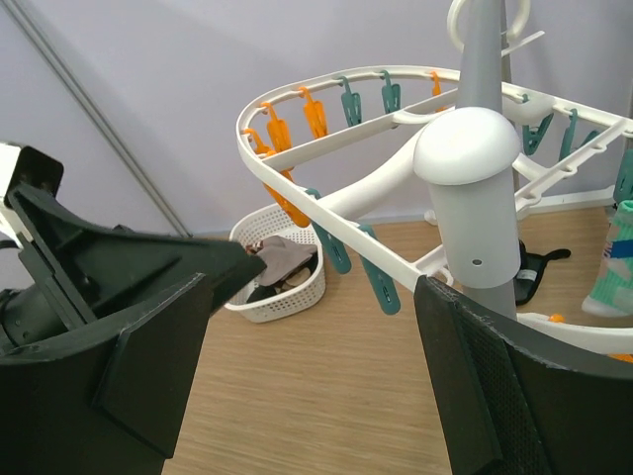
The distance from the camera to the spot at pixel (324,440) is 61 cm.
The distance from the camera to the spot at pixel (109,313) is 20 cm.
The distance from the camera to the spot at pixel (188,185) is 115 cm.
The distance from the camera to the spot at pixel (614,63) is 62 cm.
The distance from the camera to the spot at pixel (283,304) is 79 cm.
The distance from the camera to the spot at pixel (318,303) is 84 cm.
